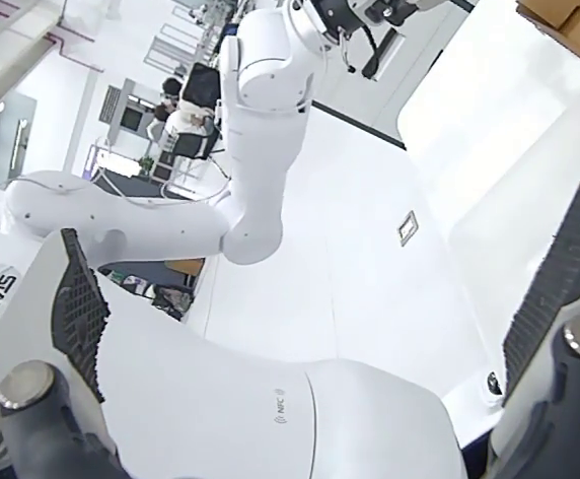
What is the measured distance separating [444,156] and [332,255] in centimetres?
238.7

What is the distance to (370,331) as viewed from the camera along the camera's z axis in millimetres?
2365

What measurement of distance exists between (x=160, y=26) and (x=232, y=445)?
6431 mm

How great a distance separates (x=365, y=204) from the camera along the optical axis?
286.9 centimetres

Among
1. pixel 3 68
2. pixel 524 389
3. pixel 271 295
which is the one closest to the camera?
pixel 524 389

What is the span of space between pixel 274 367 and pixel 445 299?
1.456 meters

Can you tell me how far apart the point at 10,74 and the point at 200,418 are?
6599mm

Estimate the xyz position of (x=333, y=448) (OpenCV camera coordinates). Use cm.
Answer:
(3.8, 20.7, 49.4)

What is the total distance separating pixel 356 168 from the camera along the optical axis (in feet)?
10.342

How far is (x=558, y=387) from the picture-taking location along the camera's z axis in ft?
0.239

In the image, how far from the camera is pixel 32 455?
2.95 inches

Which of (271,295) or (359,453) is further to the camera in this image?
(271,295)

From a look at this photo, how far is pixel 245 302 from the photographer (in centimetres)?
423.5

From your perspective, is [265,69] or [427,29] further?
[427,29]

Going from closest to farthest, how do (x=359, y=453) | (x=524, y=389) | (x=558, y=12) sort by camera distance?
(x=524, y=389) → (x=359, y=453) → (x=558, y=12)

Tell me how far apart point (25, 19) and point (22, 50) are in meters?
0.552

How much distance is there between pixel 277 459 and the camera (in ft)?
1.557

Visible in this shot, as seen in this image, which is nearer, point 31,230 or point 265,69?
point 265,69

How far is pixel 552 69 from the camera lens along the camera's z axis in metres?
0.557

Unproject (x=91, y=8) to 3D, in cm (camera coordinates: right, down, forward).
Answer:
(-257.1, -291.3, 614.7)

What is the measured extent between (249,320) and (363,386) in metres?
3.507

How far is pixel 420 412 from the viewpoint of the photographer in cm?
56.7

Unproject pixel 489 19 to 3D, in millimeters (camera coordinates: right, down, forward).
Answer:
(308, -349, 724)
